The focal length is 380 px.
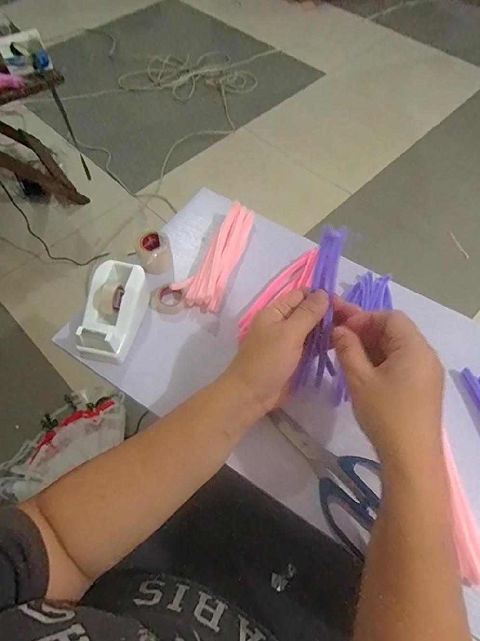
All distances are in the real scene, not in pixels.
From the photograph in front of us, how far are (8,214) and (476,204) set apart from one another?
5.565ft

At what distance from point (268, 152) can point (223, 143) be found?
0.18 meters

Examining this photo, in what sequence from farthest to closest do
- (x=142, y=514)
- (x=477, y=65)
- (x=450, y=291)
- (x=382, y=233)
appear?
(x=477, y=65) → (x=382, y=233) → (x=450, y=291) → (x=142, y=514)

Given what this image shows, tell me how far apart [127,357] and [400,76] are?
7.908 ft

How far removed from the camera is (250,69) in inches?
67.78

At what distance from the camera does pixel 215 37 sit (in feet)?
5.54

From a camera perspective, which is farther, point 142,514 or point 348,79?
point 348,79

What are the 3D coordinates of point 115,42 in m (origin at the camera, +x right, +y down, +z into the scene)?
(-0.578, -1.289, 1.753)

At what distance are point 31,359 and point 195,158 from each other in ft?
3.14

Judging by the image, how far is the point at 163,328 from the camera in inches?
16.38

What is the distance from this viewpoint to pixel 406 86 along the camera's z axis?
210.7 centimetres

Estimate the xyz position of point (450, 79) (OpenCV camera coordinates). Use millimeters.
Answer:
(1117, -1273, 2002)

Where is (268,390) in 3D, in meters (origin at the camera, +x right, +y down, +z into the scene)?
(0.023, 0.058, 0.313)

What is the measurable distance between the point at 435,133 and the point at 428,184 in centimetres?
24.1

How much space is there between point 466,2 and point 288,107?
1.20m

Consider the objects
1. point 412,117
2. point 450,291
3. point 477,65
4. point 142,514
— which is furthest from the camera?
point 412,117

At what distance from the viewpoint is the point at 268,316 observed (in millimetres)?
325

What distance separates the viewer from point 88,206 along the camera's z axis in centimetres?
137.3

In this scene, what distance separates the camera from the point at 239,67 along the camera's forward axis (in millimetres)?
1720

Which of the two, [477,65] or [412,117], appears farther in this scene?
[412,117]

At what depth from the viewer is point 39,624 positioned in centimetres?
22.9

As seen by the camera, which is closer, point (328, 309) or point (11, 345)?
point (328, 309)

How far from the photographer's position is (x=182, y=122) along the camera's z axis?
5.864ft
